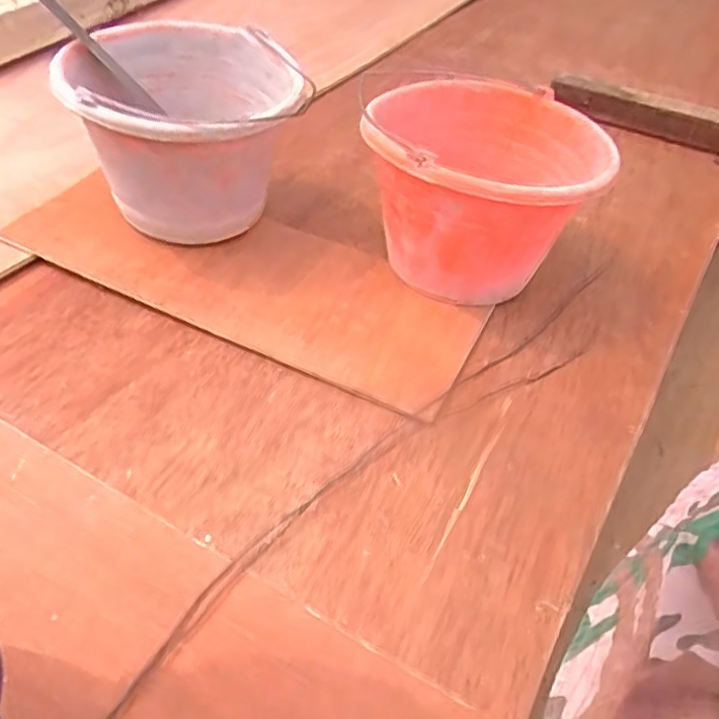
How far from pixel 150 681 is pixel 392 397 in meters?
0.308

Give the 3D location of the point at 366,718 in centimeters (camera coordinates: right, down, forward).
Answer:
(0.4, 23.0, 42.6)

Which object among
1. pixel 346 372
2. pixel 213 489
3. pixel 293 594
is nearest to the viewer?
pixel 293 594

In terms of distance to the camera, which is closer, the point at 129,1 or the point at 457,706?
the point at 457,706

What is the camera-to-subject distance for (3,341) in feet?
2.154

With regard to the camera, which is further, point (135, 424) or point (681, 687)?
point (135, 424)

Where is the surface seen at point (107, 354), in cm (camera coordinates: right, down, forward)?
(-24.5, -0.4, 64.7)

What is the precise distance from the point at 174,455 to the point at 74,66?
443mm

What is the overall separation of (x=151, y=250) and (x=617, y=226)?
1.971ft

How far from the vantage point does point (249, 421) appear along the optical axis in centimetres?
59.6

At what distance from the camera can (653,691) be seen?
0.752 feet

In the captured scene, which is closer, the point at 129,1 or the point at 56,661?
the point at 56,661

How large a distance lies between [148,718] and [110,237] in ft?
1.679

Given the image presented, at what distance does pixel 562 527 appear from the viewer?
0.543 metres

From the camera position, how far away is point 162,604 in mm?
469

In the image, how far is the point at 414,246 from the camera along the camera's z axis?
0.692 meters

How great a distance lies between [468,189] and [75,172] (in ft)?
1.720

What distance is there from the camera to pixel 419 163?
1.964 feet

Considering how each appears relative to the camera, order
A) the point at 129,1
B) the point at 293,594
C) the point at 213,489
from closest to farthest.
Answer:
the point at 293,594 < the point at 213,489 < the point at 129,1

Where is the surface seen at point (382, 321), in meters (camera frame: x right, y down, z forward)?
(0.024, -0.040, 0.698)

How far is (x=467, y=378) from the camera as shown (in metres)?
0.645

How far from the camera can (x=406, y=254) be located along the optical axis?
712mm

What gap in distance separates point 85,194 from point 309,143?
0.340m
